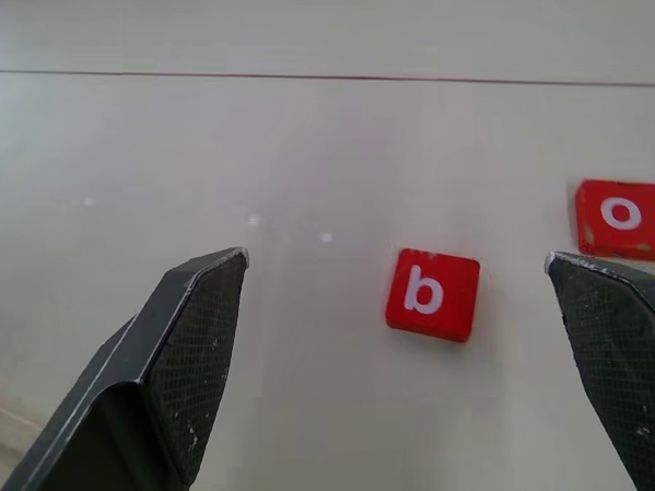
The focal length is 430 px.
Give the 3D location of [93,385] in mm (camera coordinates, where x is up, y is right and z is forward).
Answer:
(-19, -31, 57)

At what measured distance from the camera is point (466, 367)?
0.145 metres

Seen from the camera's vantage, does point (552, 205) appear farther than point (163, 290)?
Yes

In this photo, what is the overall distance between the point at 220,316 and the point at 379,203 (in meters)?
0.115

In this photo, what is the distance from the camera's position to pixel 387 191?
0.614 feet

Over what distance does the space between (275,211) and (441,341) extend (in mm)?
89

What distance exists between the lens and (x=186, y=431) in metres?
0.067

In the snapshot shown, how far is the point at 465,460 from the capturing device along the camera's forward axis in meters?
0.130

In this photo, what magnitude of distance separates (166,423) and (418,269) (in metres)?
0.114

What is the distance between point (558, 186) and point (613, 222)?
2.6 centimetres

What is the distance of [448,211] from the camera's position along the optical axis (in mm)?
177

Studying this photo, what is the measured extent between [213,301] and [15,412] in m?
0.135

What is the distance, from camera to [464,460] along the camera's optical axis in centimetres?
13.0

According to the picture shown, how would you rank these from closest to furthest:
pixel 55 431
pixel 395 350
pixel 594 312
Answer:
pixel 55 431 < pixel 594 312 < pixel 395 350

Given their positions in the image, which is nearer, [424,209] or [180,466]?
[180,466]

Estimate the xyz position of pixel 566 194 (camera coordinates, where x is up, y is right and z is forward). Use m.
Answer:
(0.021, 0.096, 0.172)

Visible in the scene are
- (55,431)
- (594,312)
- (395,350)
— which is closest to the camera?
(55,431)

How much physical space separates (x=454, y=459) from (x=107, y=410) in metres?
0.109

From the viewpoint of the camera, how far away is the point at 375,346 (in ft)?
0.504

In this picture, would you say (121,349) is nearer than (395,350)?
Yes

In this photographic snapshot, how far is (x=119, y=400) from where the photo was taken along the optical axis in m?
0.058

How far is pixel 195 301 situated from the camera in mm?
73

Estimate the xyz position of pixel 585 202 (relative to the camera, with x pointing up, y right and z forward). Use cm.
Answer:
(1.6, 9.9, 16.3)
